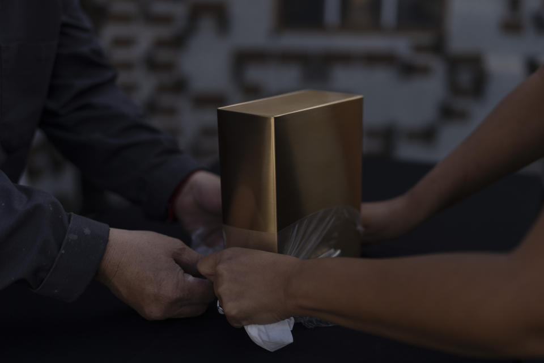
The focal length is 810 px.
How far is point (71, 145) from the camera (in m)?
1.190
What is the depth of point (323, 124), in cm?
89.1
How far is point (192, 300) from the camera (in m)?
0.893
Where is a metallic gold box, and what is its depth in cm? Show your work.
Pixel: (292, 173)
Edges: (292, 92), (292, 253)
Apparent size = 253 - 92 = 161 px
Actual size ≈ 17.5 cm
Distance from the camera = focal length * actual size / apparent size = 810 * 17.5 / 161 = 88.0 cm
